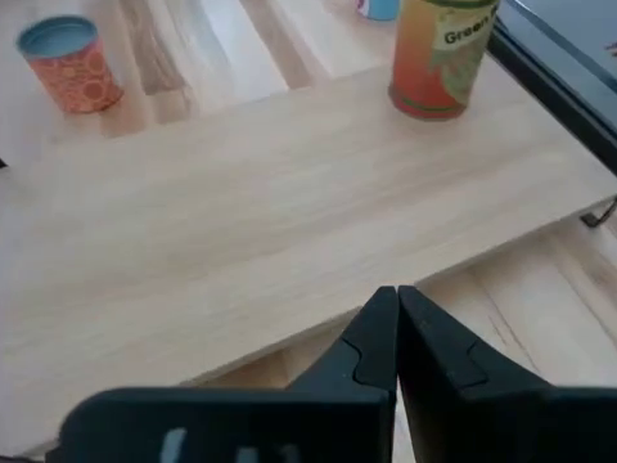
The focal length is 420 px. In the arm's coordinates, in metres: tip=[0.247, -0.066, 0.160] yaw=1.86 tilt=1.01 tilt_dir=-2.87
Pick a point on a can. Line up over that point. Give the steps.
Can: at (59, 43)
Spot straight below the gripper: (373, 423)
Offset right in the picture ≈ -0.270 m
Offset up in the picture ≈ 0.302 m
Picture right, in the arm's axes = (cos(yaw), sin(yaw)) = (cos(1.86), sin(1.86)) = (-0.285, 0.958)
Picture up, in the arm's axes = (-sin(yaw), cos(yaw)) = (-0.958, -0.285)
Move = offset right · picture right + offset up · picture up = -0.270 · (-0.285, 0.958) + 0.302 · (-0.958, -0.285) = (-0.212, -0.345) m
Goal = tip + move = (0.247, -0.066) + (-0.212, -0.345) = (0.035, -0.411) m
Distance to move = √((-0.212)² + (-0.345)²) = 0.405 m
Lined up to begin with (within 0.02 m)? 0.405 ≥ 0.02, so no
